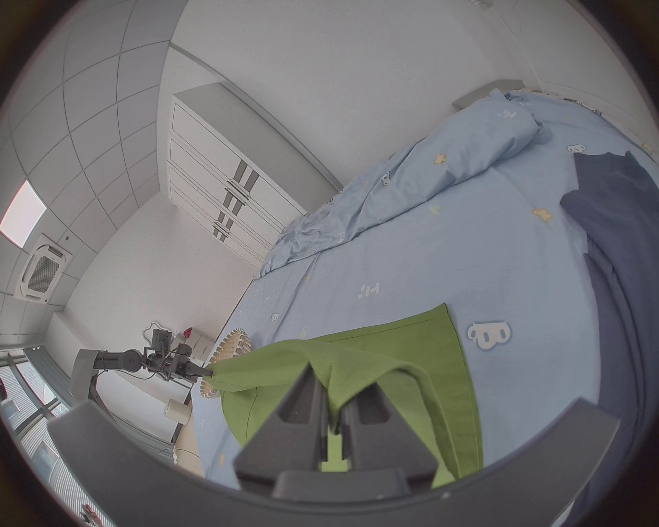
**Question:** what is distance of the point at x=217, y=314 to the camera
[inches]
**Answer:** Roughly 117.0 in.

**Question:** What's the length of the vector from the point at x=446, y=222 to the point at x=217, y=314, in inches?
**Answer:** Roughly 145.1 in.

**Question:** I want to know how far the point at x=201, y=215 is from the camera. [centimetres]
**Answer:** Roughly 192.9 cm.

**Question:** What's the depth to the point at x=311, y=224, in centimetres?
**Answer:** Roughly 84.5 cm.

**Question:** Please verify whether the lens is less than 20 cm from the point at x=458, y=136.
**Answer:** No.

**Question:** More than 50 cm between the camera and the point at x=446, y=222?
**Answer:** No.

